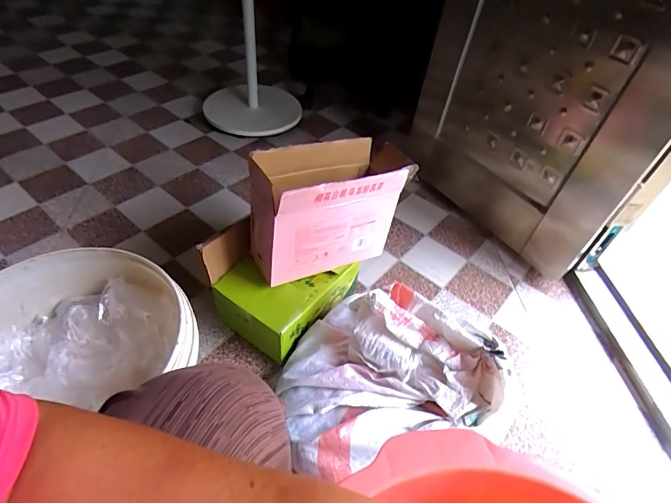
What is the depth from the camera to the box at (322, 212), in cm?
86.2
